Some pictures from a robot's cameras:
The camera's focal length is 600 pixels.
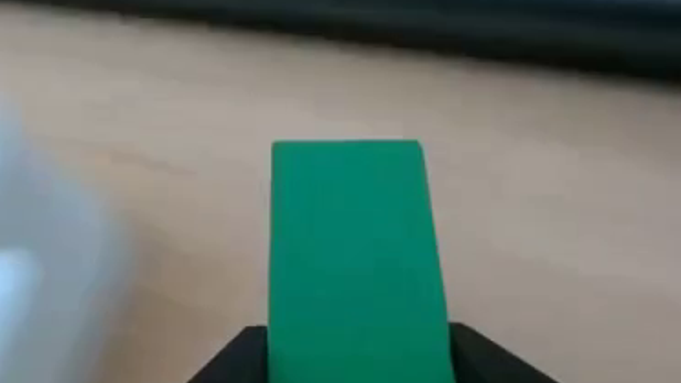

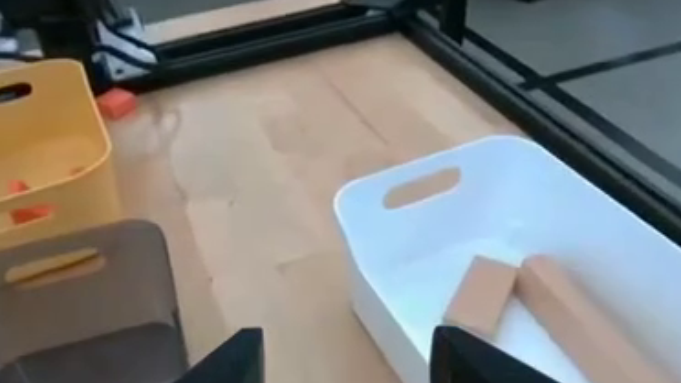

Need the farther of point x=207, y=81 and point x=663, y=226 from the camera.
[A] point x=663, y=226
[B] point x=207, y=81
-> B
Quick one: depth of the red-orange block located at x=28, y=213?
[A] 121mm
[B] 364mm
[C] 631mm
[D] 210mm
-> B
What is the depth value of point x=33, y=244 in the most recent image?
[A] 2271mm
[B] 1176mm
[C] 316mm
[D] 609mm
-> C
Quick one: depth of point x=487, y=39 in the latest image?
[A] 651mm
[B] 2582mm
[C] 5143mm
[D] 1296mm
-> B
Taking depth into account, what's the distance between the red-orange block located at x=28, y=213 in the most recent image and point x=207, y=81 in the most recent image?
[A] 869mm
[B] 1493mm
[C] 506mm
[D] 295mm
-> D
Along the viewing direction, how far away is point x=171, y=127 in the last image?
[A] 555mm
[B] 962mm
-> A
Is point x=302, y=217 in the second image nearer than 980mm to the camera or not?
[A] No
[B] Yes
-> B
